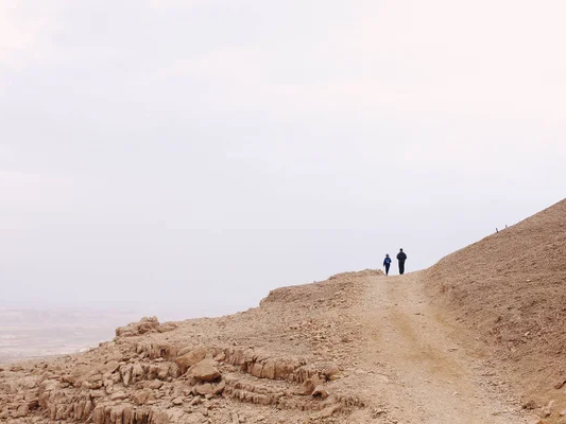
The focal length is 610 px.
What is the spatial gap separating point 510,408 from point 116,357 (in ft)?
37.2

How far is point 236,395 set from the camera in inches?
566

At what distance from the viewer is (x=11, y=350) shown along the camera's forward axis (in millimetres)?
60467

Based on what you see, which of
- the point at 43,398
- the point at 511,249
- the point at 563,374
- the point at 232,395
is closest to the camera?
the point at 563,374

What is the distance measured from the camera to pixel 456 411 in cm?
1187

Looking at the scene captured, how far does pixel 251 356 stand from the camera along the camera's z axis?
15487 millimetres

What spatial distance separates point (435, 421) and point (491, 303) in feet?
20.1

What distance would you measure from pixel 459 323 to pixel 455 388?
152 inches

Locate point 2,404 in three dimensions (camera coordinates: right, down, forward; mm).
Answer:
(-8275, 5691, 17986)

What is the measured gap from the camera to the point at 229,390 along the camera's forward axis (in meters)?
14.5

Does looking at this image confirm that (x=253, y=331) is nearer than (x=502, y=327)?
No

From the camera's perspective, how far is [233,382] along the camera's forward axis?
14.8 m

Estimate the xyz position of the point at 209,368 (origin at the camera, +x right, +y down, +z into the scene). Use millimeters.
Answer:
(-1850, 3957, 15326)

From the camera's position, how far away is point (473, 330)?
15858 millimetres

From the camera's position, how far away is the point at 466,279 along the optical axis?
19636 mm

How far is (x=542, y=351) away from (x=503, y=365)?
884 mm

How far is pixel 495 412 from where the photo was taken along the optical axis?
38.4 feet

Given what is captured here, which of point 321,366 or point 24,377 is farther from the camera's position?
point 24,377

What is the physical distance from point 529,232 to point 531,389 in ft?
36.3

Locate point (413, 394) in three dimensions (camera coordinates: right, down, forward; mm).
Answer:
(2741, 3845, 12688)

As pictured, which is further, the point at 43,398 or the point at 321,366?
the point at 43,398

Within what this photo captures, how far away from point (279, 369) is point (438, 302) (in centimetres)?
668

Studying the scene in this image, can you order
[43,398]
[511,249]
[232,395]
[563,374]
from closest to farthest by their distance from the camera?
[563,374], [232,395], [43,398], [511,249]
